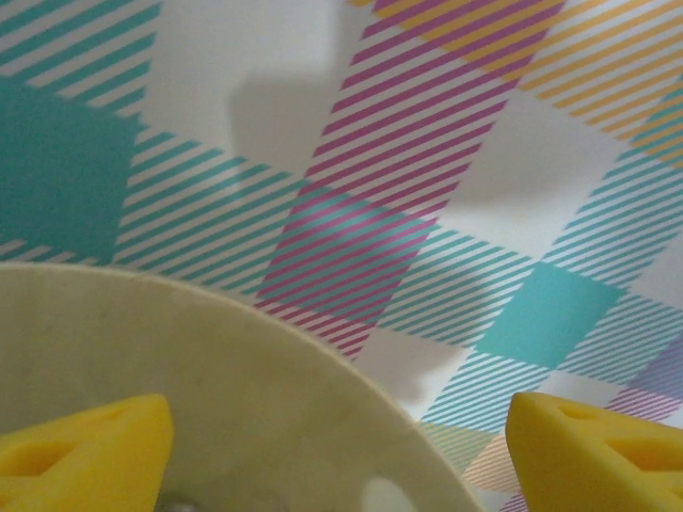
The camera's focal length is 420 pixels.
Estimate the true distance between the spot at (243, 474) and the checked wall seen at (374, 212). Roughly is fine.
0.16m

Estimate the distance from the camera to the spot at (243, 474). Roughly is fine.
0.20m

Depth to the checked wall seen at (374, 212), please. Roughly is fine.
0.25m

